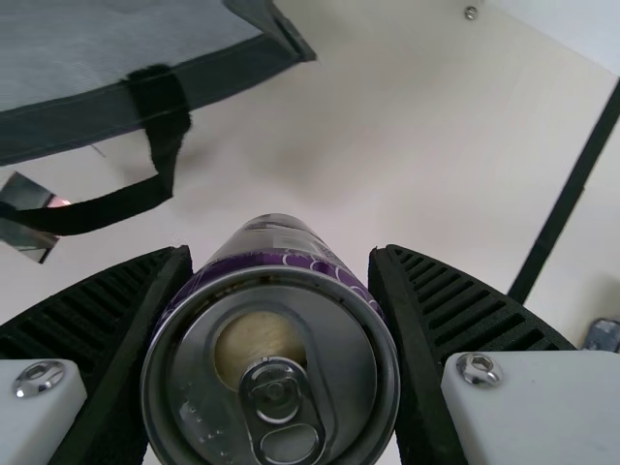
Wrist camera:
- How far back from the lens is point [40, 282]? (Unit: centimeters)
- 33.7 cm
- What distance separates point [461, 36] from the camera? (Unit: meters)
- 0.369 m
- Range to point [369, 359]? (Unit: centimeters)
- 8.3 cm
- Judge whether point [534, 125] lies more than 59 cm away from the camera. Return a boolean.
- false
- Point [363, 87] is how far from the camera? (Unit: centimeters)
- 36.2 cm
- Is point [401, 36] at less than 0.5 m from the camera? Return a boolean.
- true
